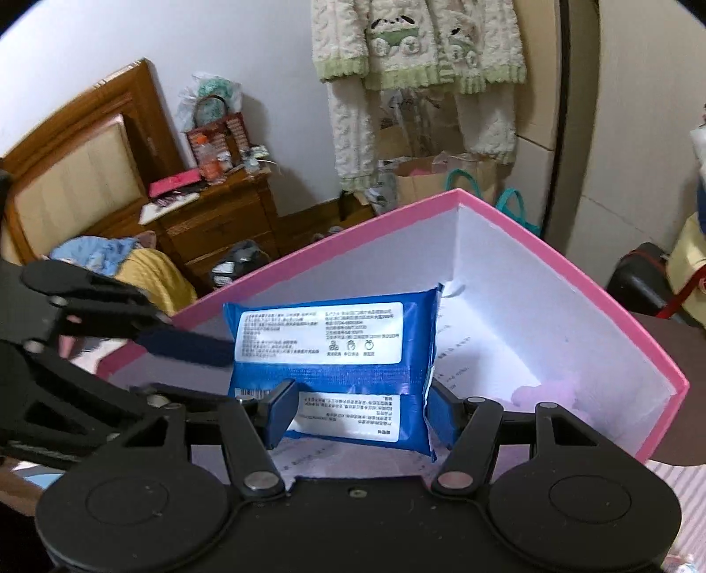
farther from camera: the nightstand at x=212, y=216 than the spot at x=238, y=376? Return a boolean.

true

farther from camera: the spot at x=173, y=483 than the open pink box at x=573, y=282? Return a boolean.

false

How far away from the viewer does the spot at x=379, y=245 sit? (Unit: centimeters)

~22.5 cm

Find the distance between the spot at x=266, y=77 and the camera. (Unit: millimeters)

~1021 mm

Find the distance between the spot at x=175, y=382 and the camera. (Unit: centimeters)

~20.4 cm

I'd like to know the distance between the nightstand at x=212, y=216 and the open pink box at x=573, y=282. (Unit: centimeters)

~107.8 cm

